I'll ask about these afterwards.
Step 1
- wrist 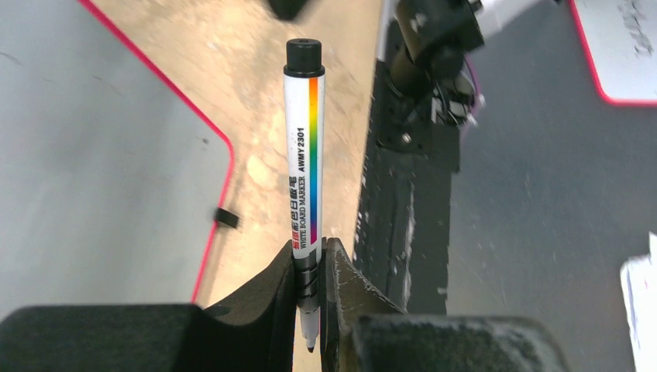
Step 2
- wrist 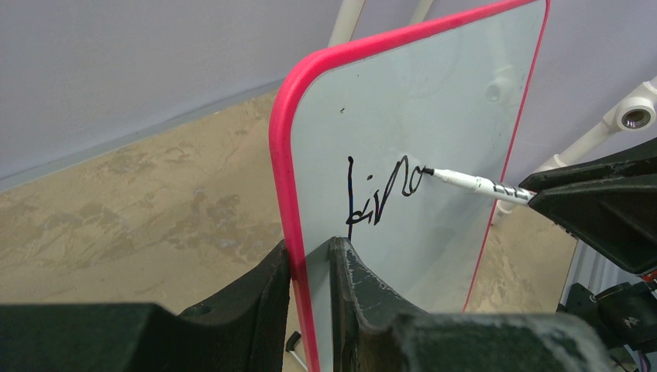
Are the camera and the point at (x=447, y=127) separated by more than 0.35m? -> Nope
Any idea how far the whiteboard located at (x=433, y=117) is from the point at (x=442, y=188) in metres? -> 0.061m
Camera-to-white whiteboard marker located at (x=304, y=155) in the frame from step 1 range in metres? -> 0.092m
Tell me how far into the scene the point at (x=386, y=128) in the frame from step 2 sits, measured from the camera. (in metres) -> 0.151m
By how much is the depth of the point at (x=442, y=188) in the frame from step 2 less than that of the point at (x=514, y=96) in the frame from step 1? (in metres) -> 0.252m
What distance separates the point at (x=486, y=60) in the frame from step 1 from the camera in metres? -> 0.487m
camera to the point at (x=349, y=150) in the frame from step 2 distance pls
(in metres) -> 0.135m
